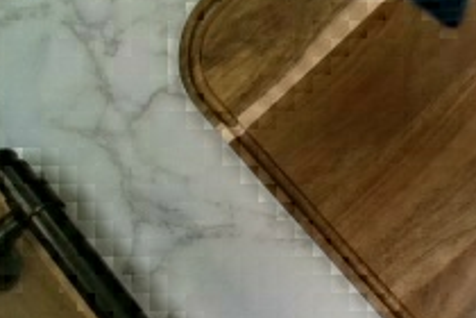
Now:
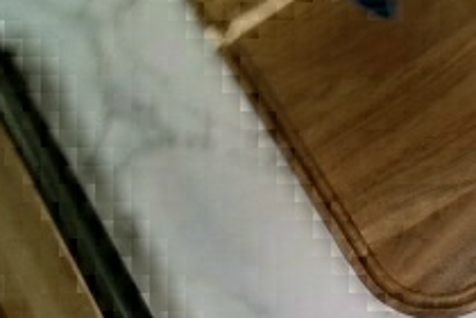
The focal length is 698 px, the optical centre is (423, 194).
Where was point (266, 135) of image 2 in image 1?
[286, 213]
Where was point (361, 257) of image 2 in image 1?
[395, 312]
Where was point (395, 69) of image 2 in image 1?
[396, 133]
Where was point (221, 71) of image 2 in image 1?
[236, 163]
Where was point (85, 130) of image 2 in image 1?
[119, 239]
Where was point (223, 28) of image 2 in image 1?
[231, 123]
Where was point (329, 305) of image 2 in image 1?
out of view
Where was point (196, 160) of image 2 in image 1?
[225, 248]
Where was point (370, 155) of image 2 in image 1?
[387, 216]
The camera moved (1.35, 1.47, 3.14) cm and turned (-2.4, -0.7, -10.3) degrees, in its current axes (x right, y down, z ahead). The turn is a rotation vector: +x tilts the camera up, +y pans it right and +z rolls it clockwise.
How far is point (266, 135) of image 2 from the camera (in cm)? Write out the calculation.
Match in image 1: (286, 213)
Lens distortion: small
Without the rotation = (286, 213) rotated by (2.4, 0.7, 10.3) degrees = (296, 160)
Shift in x = 296 − 266 = 30 px
Pixels from centre = 296 − 423 = -127 px
Depth = (focal length × move right − pixels from centre × move ahead) ÷ shift = (698 × 1.35 − (-127) × 3.14) ÷ 30 = (942.3 − (-398.78)) ÷ 30 = 1341.08 ÷ 30 = 44.7 cm
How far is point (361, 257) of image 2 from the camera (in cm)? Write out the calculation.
Match in image 1: (395, 312)
Lens distortion: small
Without the rotation = (395, 312) rotated by (2.4, 0.7, 10.3) degrees = (386, 276)
Shift in x = 386 − 361 = 25 px
Pixels from centre = 386 − 423 = -37 px
Depth = (focal length × move right − pixels from centre × move ahead) ÷ shift = (698 × 1.35 − (-37) × 3.14) ÷ 25 = (942.3 − (-116.18)) ÷ 25 = 1058.48 ÷ 25 = 42.3 cm
